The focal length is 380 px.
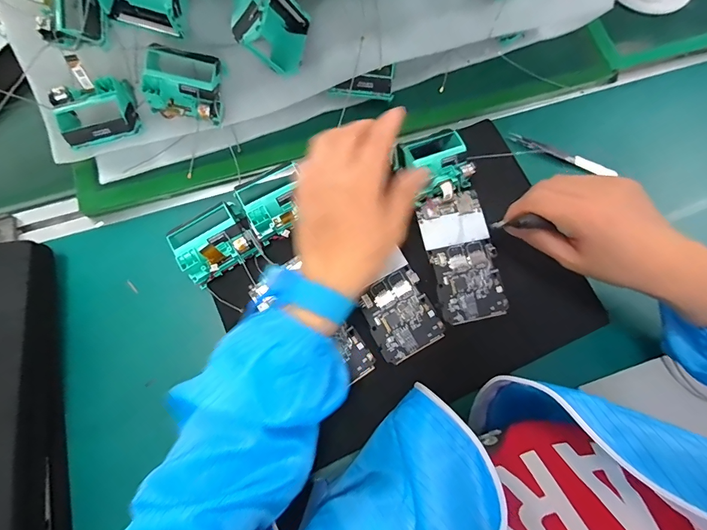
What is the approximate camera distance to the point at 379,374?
35.9 cm

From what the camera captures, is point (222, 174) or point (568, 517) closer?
point (568, 517)

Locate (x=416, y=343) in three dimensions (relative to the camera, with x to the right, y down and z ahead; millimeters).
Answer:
(60, 75, 365)

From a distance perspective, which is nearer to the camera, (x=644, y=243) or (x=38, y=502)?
(x=644, y=243)

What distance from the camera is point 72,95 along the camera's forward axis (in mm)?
366

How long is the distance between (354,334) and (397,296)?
0.06 m

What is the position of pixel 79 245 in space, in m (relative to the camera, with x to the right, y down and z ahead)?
(-0.276, -0.019, 0.387)

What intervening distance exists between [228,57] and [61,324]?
305 mm

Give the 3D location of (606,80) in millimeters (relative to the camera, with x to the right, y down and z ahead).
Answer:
(296, -215, 448)

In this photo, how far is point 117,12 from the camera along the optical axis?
0.36 m

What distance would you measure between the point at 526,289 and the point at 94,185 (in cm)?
44.5

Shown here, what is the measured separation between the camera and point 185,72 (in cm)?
38.9

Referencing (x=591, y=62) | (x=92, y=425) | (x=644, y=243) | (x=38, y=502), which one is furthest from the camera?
(x=591, y=62)

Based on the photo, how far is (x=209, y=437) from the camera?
244mm

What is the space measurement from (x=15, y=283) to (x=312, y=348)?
0.900 feet

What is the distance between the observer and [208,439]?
24.5cm

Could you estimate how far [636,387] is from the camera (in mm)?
579

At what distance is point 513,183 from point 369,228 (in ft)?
0.75

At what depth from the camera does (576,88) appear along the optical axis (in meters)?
0.44

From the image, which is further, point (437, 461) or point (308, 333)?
point (308, 333)

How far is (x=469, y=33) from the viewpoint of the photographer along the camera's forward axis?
0.39 m

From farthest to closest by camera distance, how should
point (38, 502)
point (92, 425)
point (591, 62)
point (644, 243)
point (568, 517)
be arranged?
point (591, 62), point (92, 425), point (38, 502), point (644, 243), point (568, 517)

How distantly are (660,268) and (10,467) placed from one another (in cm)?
51.1
